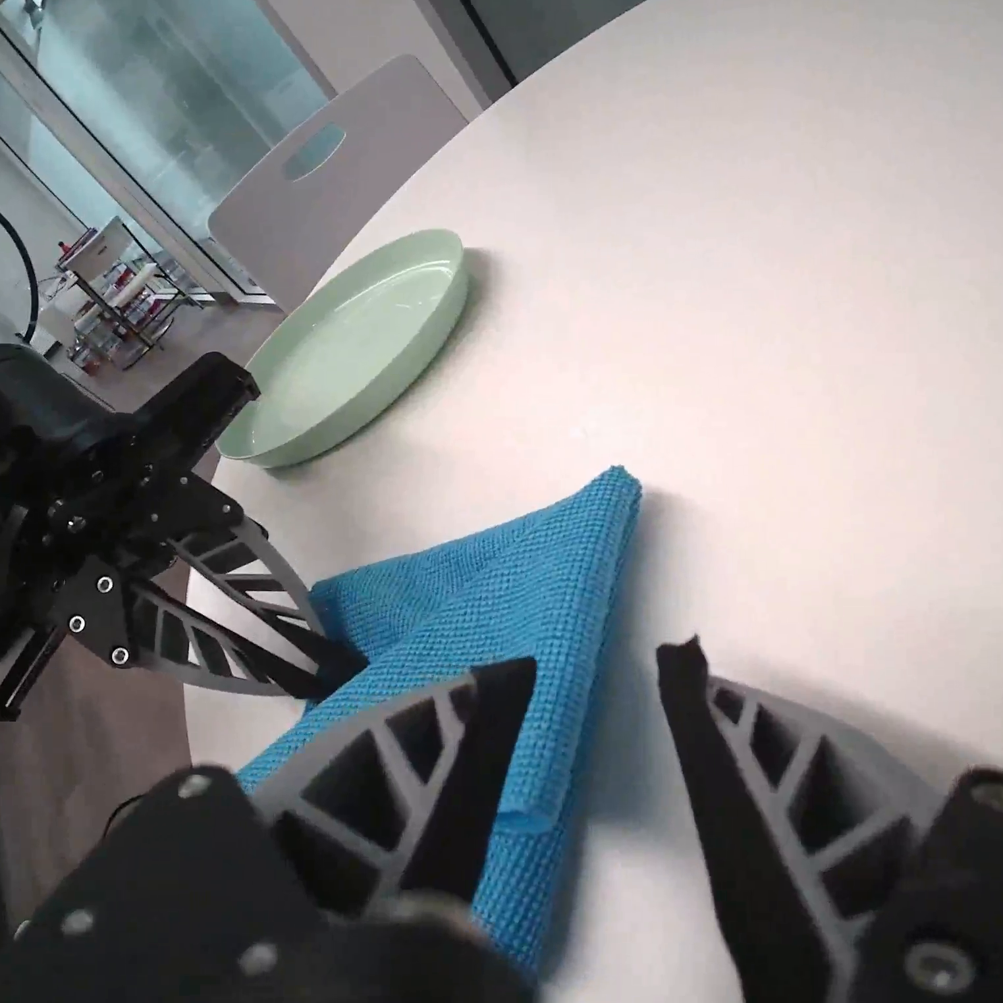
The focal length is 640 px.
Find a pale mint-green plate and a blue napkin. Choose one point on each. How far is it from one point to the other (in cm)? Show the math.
Pale mint-green plate: at (346, 354), depth ≈ 38.8 cm
Blue napkin: at (527, 585), depth ≈ 17.6 cm
Difference in the image plane ≈ 17.5 cm
Depth difference = 38.8 - 17.6 = 21.2 cm
Distance = √(difference in the image plane² + depth difference²) = √(17.5² + 21.2²) = 27.5 cm
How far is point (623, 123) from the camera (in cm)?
40.9
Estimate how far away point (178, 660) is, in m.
0.19
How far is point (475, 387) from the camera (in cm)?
29.2
